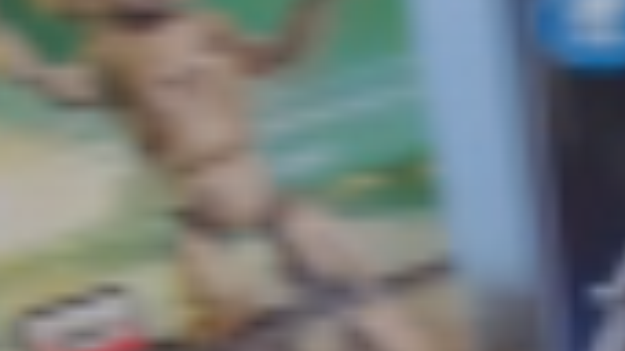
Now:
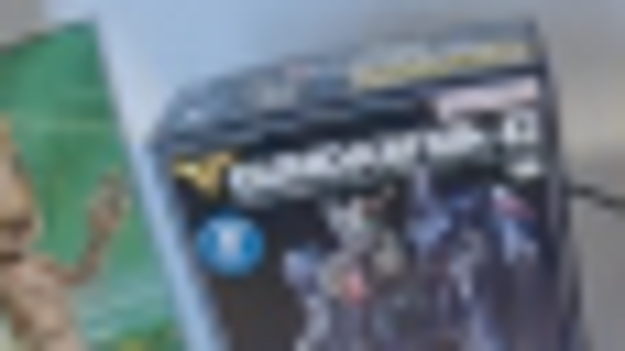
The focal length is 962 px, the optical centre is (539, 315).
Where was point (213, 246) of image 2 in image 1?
[566, 16]
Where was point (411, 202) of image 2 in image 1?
out of view
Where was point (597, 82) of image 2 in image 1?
out of view
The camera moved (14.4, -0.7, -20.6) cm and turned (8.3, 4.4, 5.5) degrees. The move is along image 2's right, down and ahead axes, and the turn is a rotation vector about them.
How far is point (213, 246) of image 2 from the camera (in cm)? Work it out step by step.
In image 1: (566, 16)
Lens distortion: too large to triangulate
Depth by eye ~ 46.0 cm
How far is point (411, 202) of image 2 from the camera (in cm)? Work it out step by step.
In image 1: out of view, so can't triangulate
Depth by eye ~ 46.1 cm
